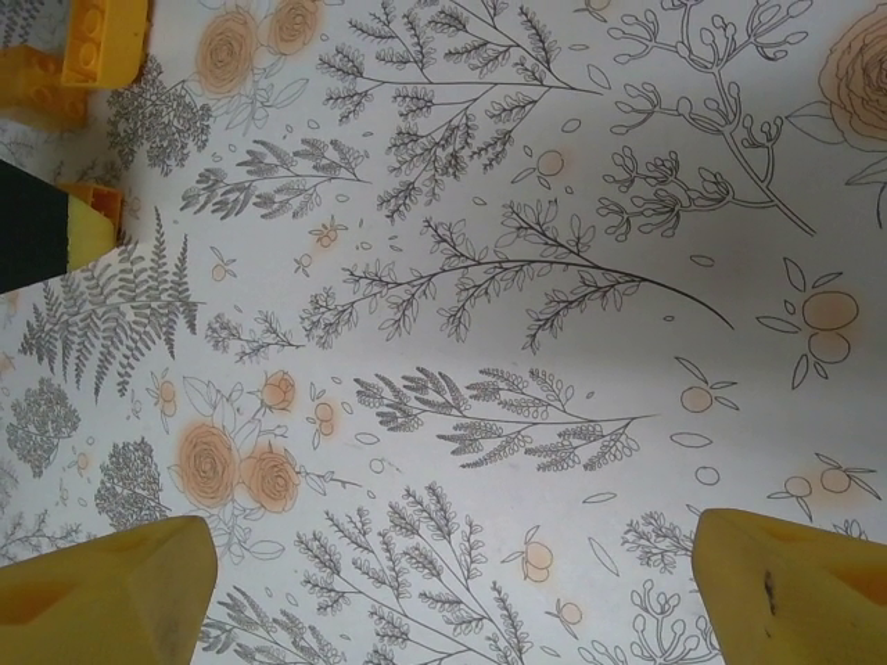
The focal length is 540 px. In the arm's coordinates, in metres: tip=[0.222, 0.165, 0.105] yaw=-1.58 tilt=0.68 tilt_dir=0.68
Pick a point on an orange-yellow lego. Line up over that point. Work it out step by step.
Orange-yellow lego: pixel (35, 100)
Where the gripper would land: (583, 456)
Error right in the image: about -0.269 m
Error up in the image: about 0.173 m
Image right, in the arm's axes = (cos(yaw), sin(yaw)) = (cos(-1.58), sin(-1.58)) = (-0.009, -1.000)
Image up, in the arm's axes = (-sin(yaw), cos(yaw)) = (1.000, -0.009)
Move = error right * image right + error up * image up = -0.269 * (-0.009, -1.000) + 0.173 * (1.000, -0.009) = (0.175, 0.267) m
Target = tip + move = (0.222, 0.165) + (0.175, 0.267) = (0.397, 0.432) m
Distance to move = sqrt(0.175^2 + 0.267^2) = 0.319 m
Lined up already (within 0.02 m)? 0.319 >= 0.02, so no
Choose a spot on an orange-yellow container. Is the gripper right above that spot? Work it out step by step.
Orange-yellow container: pixel (106, 28)
Where the gripper would land: (583, 456)
Error right in the image: about -0.214 m
Error up in the image: about 0.196 m
Image right, in the arm's axes = (cos(yaw), sin(yaw)) = (cos(-1.58), sin(-1.58)) = (-0.009, -1.000)
Image up, in the arm's axes = (-sin(yaw), cos(yaw)) = (1.000, -0.009)
Move = error right * image right + error up * image up = -0.214 * (-0.009, -1.000) + 0.196 * (1.000, -0.009) = (0.198, 0.212) m
Target = tip + move = (0.222, 0.165) + (0.198, 0.212) = (0.420, 0.377) m
Distance to move = sqrt(0.198^2 + 0.212^2) = 0.290 m
Lined up (within 0.02 m)? 0.290 >= 0.02, so no
